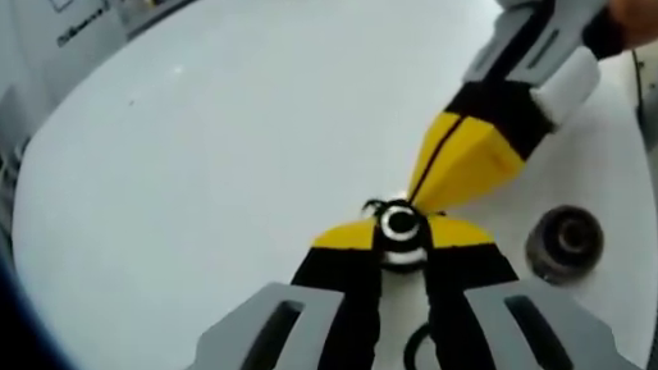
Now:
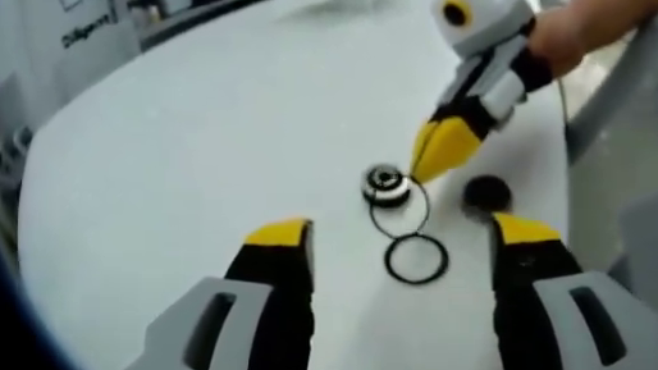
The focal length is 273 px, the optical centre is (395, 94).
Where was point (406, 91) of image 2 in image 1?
[425, 64]
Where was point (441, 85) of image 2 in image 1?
[471, 54]
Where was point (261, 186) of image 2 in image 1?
[219, 221]
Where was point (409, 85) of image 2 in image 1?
[428, 55]
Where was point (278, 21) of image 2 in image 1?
out of view
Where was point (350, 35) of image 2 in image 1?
out of view
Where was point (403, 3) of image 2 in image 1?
out of view
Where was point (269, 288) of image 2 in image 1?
on the gripper
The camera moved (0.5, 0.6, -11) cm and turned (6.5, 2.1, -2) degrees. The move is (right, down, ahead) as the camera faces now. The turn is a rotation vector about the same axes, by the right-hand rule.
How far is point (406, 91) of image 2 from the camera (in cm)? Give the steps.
Same point in image 1: (425, 64)
Lens distortion: small
With the camera's turn undone = (425, 64) rotated by (-6.5, -2.1, 2) degrees = (415, 96)
Disparity in x = 415 - 406 = 9 px, too small to triangulate
Depth ~ 38.5 cm
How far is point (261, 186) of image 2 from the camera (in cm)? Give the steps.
Same point in image 1: (219, 221)
Lens distortion: too large to triangulate
Depth ~ 23.7 cm
